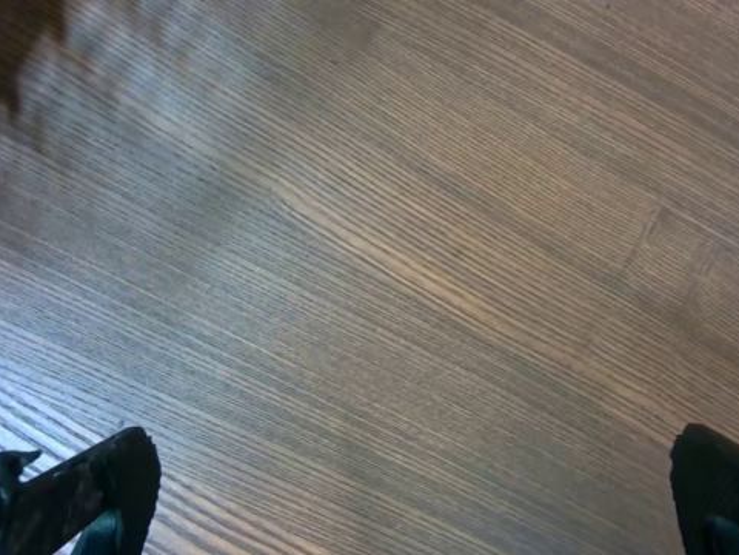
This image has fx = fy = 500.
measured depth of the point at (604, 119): 0.241 m
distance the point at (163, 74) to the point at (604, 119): 0.211 m
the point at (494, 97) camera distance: 0.240 m
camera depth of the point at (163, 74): 0.234 m
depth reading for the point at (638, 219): 0.238 m
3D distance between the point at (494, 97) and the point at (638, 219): 0.094 m
